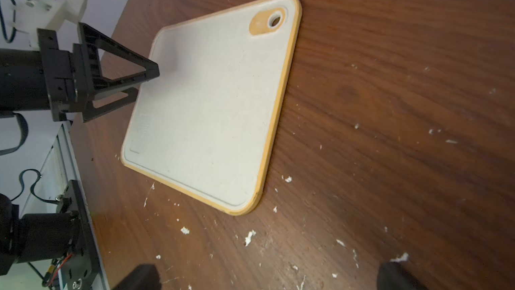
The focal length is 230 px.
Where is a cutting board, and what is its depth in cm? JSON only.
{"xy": [198, 140], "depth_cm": 24.6}
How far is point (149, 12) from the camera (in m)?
0.404
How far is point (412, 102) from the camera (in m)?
0.140
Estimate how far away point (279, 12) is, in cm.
21.9
